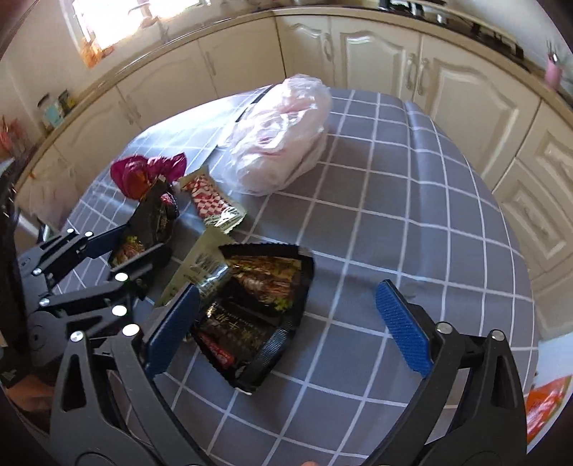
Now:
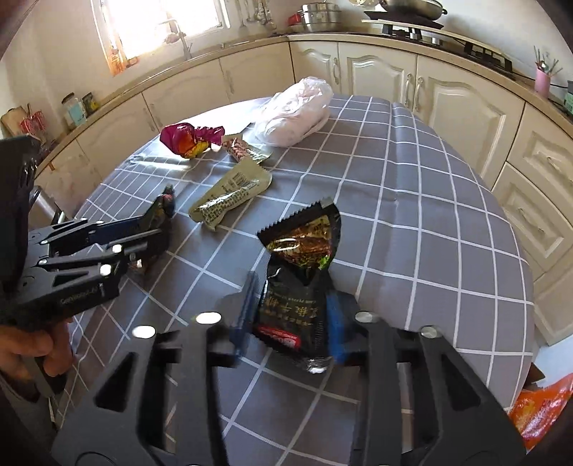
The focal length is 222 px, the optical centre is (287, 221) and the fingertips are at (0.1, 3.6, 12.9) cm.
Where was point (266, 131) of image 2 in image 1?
[237, 172]
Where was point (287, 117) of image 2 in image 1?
[264, 152]
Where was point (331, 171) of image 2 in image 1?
[330, 244]
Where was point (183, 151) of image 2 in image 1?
[136, 196]
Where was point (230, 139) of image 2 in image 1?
[191, 180]
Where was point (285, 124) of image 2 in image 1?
[263, 164]
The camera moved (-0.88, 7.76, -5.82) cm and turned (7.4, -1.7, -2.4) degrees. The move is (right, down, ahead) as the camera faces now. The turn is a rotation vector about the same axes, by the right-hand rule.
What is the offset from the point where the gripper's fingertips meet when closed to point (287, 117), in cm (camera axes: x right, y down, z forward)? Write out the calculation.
Match in image 1: (264, 152)
Lens distortion: too large to triangulate
Depth by eye ≈ 20.9 cm
Right of the camera ≈ -0.1 cm
Down from the camera ≈ -10.6 cm
From the fingertips = (right, down, depth) − fingertips = (-0.1, -10.6, 20.9) − (0.1, 3.6, 12.9) = (-0.2, -14.2, 8.0) cm
Between the fingers? no
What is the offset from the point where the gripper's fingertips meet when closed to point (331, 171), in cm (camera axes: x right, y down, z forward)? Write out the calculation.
Match in image 1: (330, 244)
Lens distortion: small
Without the rotation = (330, 244) rotated by (-7.4, 1.7, 2.4) degrees = (336, 276)
Disparity in y = 276 − 171 = 105 px
Pixels from centre = 276 − 221 = 55 px
Depth = (focal length × move down − pixels from centre × move ahead) ÷ disparity = (222 × 7.76 − 55 × (-5.82)) ÷ 105 = (1722.72 − (-320.1)) ÷ 105 = 2042.82 ÷ 105 = 19.5 cm
Right of the camera = (x − centre x) × depth ÷ focal length = (331 − 287) × 19.5 ÷ 222 = 3.9 cm
Down from the camera = (y − centre y) × depth ÷ focal length = (171 − 221) × 19.5 ÷ 222 = -4.4 cm
From the fingertips = (right, down, depth) − fingertips = (3.9, -4.4, 19.5) − (0.1, 3.6, 12.9) = (3.8, -8.0, 6.6) cm
Between the fingers? no
